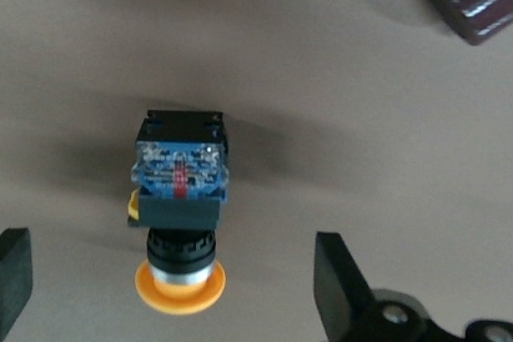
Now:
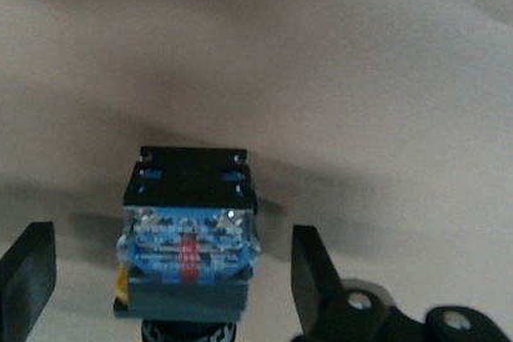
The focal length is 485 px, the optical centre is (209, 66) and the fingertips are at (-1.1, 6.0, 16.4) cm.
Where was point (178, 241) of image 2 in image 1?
[173, 167]
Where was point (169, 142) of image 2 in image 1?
[167, 106]
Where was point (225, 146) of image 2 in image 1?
[207, 110]
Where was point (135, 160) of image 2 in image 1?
[143, 116]
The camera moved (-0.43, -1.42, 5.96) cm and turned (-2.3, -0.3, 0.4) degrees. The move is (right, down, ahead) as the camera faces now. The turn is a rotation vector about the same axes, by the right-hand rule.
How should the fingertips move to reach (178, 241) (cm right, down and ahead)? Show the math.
Match in image 1: (173, 167)
Lens distortion: small
Corrected for the turn = (173, 167) rotated by (2.3, 0.3, -0.4) degrees = (176, 147)
Shift in y = 147 - 241 = -94 px
Pixels from centre = 147 - 66 = 81 px
Depth = (focal length * move down - pixels from centre * move ahead) / shift = (485 * (-1.42) - 81 * 5.96) / (-94) = (-688.7 - 482.76) / (-94) = -1171.46 / (-94) = 12.5 cm
Right of the camera = (x - centre x) * depth / focal length = (178 - 209) * 12.5 / 485 = -0.8 cm
Down from the camera = (y - centre y) * depth / focal length = (241 - 66) * 12.5 / 485 = 4.5 cm
Offset = (right, down, depth) - fingertips = (-0.8, 4.5, 12.5) - (-1.1, 6.0, 16.4) = (0.3, -1.5, -3.9) cm
Would the fingertips close on that exact spot? no
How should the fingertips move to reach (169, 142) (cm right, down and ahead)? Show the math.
Match in image 1: (167, 106)
Lens distortion: small
Corrected for the turn = (167, 106) rotated by (2.3, 0.3, -0.4) degrees = (170, 87)
Shift in y = 87 - 142 = -55 px
Pixels from centre = 87 - 66 = 21 px
Depth = (focal length * move down - pixels from centre * move ahead) / shift = (485 * (-1.42) - 21 * 5.96) / (-55) = (-688.7 - 125.16) / (-55) = -813.86 / (-55) = 14.8 cm
Right of the camera = (x - centre x) * depth / focal length = (169 - 209) * 14.8 / 485 = -1.2 cm
Down from the camera = (y - centre y) * depth / focal length = (142 - 66) * 14.8 / 485 = 2.3 cm
Offset = (right, down, depth) - fingertips = (-1.2, 2.3, 14.8) - (-1.1, 6.0, 16.4) = (-0.1, -3.7, -1.6) cm
Would the fingertips close on that exact spot? no
